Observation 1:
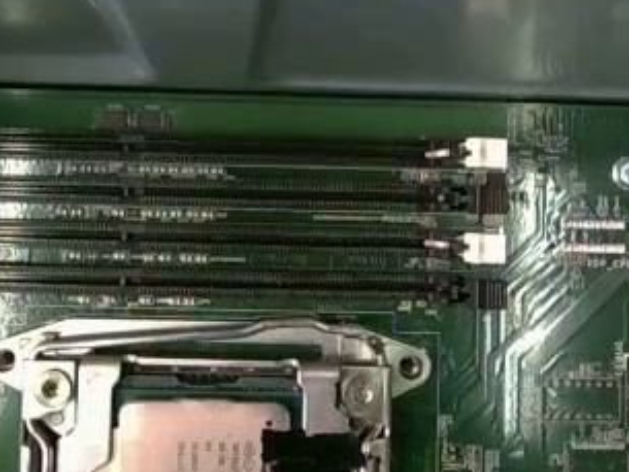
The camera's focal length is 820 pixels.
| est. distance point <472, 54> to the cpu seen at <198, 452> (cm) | 10 |
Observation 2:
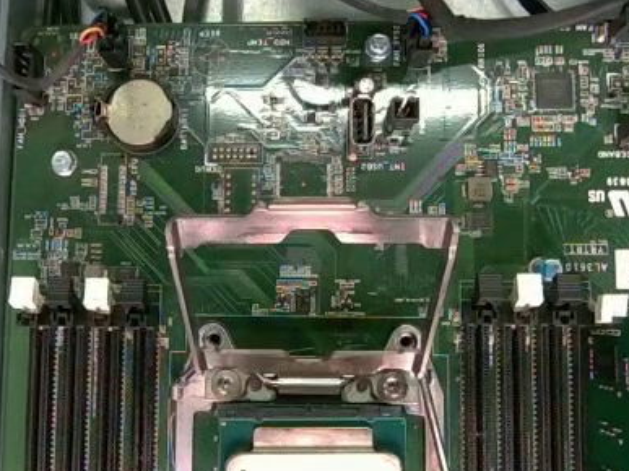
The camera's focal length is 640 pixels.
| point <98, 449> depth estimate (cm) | 18 |
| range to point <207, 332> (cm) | 17 |
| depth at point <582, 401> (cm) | 18 |
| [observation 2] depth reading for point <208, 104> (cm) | 19 |
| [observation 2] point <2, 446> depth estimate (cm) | 18 |
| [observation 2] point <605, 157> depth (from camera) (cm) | 19 |
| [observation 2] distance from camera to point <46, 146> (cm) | 19 |
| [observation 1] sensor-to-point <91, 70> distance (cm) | 17 |
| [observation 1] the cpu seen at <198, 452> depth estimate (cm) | 18 |
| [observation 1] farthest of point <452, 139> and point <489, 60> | point <452, 139> |
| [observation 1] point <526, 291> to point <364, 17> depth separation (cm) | 8 |
